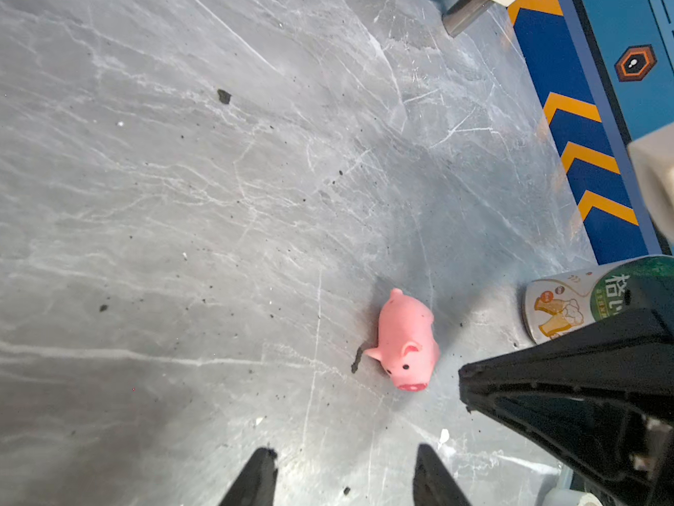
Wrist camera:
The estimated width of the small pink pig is 33 millimeters.
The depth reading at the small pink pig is 172 millimeters.
